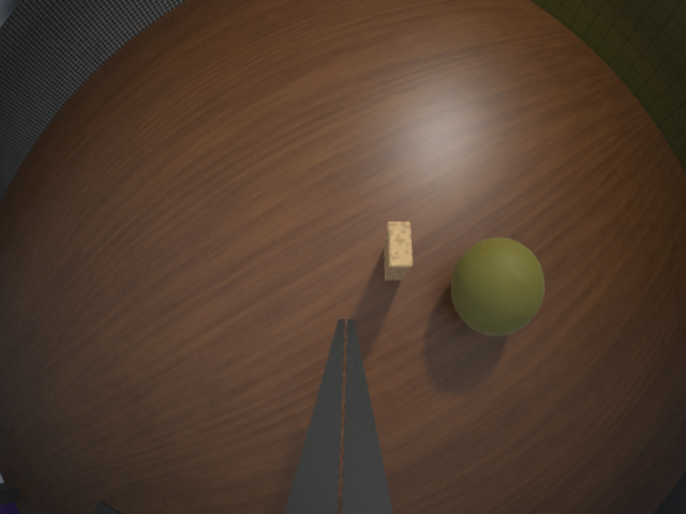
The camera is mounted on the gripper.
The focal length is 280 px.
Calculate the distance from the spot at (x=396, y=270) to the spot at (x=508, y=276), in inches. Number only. 2.2
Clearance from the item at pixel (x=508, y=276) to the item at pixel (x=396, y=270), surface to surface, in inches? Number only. 1.1
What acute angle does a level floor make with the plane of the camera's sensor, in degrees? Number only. 13
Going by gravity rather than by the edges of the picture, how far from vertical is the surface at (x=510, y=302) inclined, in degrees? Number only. 66
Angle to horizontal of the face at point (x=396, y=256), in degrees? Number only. 2
